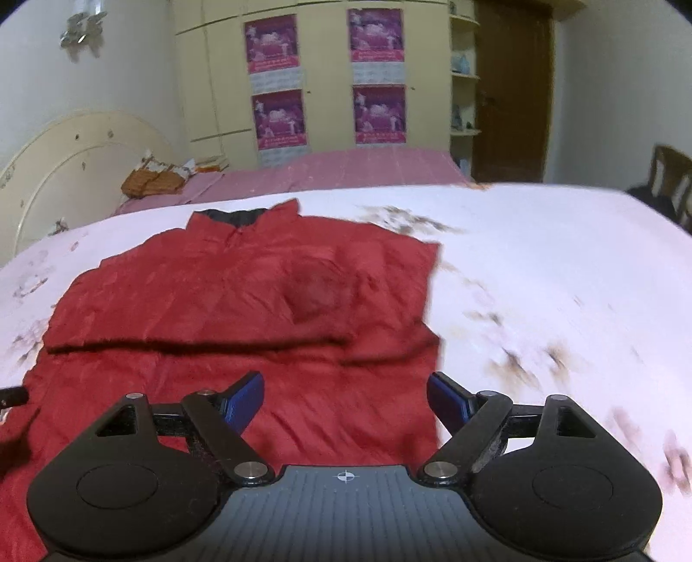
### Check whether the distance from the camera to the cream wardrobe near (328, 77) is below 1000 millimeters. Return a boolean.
False

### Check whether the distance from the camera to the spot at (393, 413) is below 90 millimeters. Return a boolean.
False

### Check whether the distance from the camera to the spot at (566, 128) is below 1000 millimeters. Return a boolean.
False

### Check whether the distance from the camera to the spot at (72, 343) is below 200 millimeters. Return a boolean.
False

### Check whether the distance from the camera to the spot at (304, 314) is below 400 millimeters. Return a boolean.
True

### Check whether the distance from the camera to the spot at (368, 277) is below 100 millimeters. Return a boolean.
False

